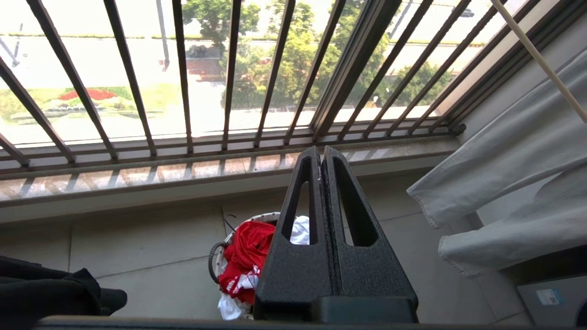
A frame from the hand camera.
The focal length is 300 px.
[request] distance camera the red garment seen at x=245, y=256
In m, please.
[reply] 0.95
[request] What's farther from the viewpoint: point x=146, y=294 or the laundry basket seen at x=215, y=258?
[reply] point x=146, y=294
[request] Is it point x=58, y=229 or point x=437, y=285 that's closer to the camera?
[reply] point x=58, y=229
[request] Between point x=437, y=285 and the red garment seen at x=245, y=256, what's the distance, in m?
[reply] 1.08
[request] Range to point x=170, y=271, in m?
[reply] 1.28
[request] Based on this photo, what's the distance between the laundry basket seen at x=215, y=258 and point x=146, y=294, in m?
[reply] 0.45
